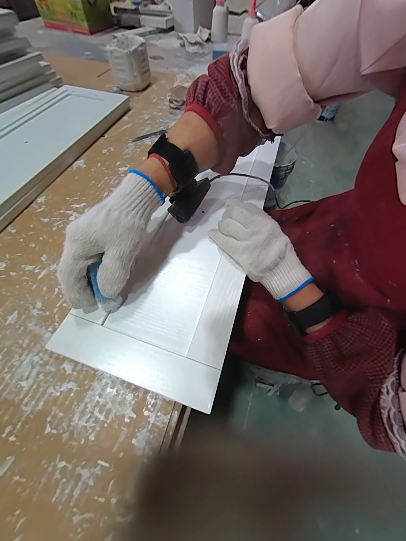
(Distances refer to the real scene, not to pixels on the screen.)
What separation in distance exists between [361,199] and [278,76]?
147mm

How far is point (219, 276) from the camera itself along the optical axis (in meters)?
0.264

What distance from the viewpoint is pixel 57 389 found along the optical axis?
20.3cm

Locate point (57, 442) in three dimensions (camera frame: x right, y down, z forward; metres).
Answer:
(-0.131, 0.155, 0.183)

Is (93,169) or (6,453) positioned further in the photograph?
(93,169)

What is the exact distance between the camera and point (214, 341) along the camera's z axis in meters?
0.222

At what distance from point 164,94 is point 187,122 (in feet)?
1.578

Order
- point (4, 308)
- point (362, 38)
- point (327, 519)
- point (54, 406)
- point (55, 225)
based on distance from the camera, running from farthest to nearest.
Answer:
1. point (327, 519)
2. point (55, 225)
3. point (4, 308)
4. point (54, 406)
5. point (362, 38)

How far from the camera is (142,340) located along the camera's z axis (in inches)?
8.76

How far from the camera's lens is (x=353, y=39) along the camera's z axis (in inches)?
6.59

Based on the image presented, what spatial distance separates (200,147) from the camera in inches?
9.20

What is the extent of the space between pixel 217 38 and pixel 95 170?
38.53 inches

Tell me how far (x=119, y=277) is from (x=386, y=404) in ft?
0.948

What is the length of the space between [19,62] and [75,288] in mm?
652

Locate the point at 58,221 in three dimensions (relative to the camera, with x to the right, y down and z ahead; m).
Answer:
(-0.224, -0.077, 0.315)

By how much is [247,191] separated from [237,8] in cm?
234.3

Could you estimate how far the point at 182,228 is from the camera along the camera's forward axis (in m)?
0.307

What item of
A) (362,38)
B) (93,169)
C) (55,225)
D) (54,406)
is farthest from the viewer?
(93,169)

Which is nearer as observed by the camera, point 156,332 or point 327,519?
point 156,332

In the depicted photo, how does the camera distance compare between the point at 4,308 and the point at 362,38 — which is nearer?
the point at 362,38

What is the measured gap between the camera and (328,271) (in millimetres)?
290

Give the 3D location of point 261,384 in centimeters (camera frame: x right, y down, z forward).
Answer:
(25.9, 50.6, 90.2)

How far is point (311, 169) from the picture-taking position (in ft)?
5.265
